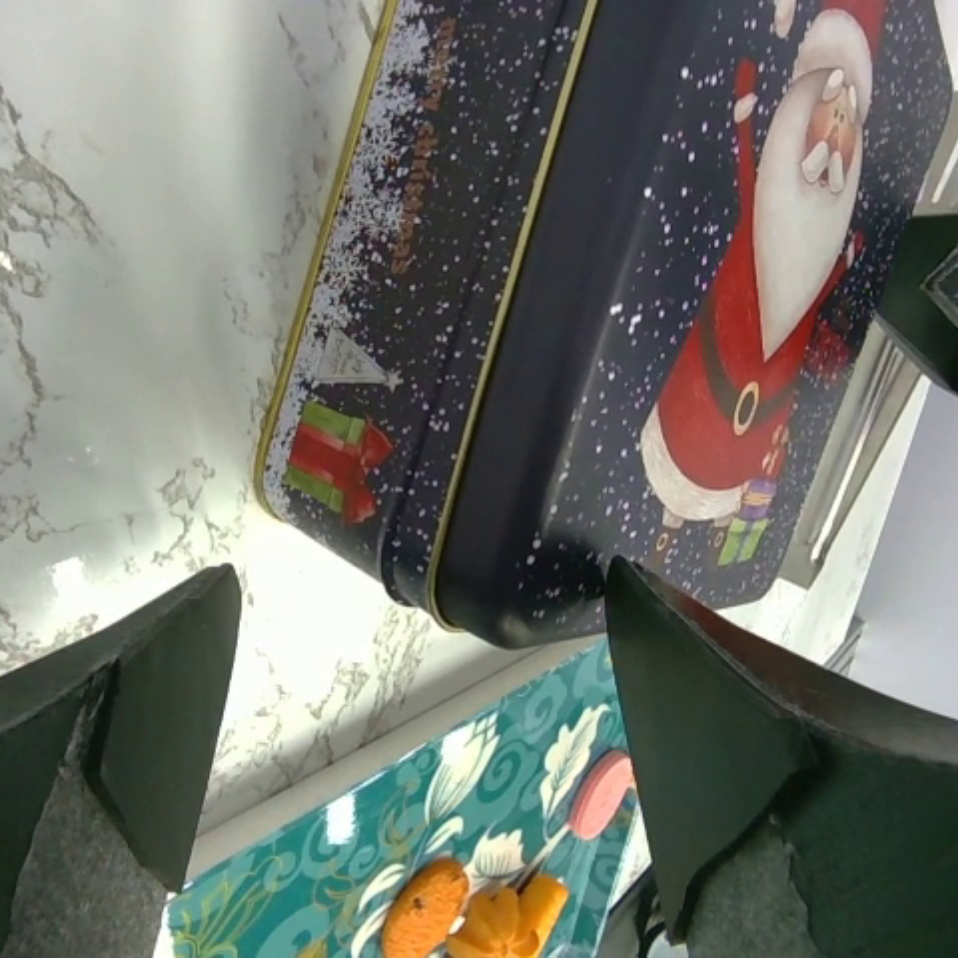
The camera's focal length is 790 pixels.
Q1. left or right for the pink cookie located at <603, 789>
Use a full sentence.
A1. The pink cookie located at <603, 789> lies to the gripper's right.

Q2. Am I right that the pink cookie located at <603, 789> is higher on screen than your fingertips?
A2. No.

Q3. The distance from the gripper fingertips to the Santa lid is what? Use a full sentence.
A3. Right now, the Santa lid is 0.139 meters from the gripper tips.

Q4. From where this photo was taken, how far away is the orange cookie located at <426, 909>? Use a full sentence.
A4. From the viewpoint of this photo, the orange cookie located at <426, 909> is 0.278 meters away.

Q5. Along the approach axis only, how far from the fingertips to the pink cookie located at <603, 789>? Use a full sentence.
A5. Depth-wise, along the approach, the pink cookie located at <603, 789> lies in front of the fingers by 0.043 meters.

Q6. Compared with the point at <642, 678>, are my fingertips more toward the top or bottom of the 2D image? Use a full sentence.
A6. The fingertips are closer to the top edge than the point at <642, 678>.

